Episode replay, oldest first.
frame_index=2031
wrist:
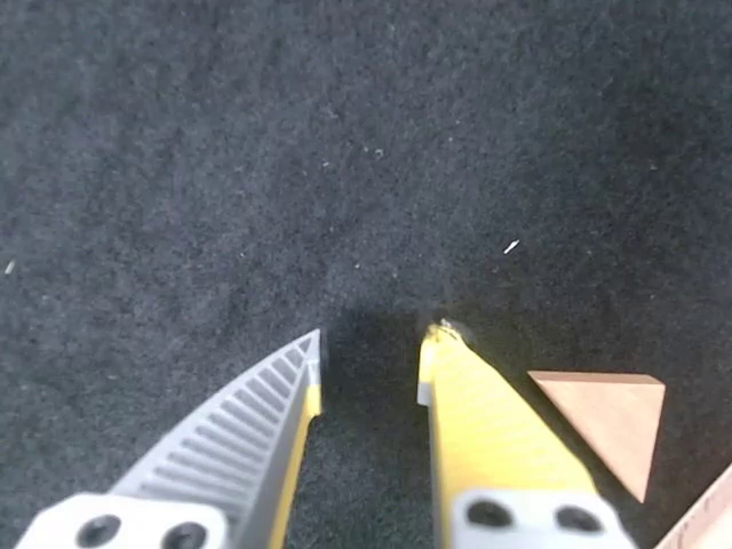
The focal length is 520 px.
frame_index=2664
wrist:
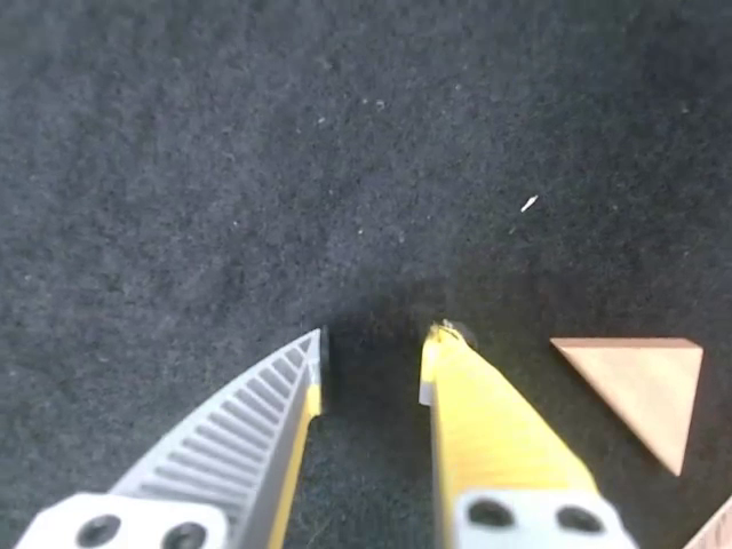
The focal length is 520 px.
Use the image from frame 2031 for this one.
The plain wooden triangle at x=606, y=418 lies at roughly 134 millimeters from the camera.
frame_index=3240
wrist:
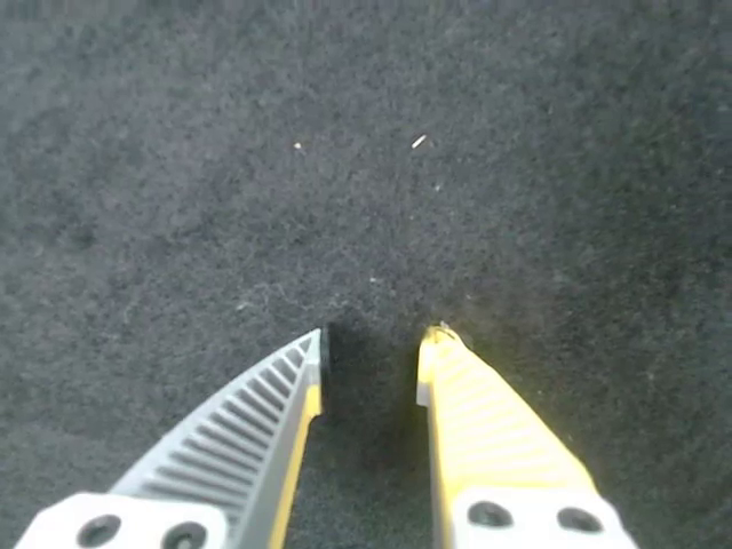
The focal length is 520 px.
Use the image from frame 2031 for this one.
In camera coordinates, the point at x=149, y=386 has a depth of 131 millimeters.
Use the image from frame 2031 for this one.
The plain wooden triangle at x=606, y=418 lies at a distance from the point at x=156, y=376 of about 115 millimeters.
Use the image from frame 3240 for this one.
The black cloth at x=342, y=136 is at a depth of 108 millimeters.
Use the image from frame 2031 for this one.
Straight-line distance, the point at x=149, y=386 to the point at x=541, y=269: 103 millimeters.
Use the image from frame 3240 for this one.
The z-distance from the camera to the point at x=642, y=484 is 127 millimeters.
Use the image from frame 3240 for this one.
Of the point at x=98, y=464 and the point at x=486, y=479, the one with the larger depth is the point at x=98, y=464.
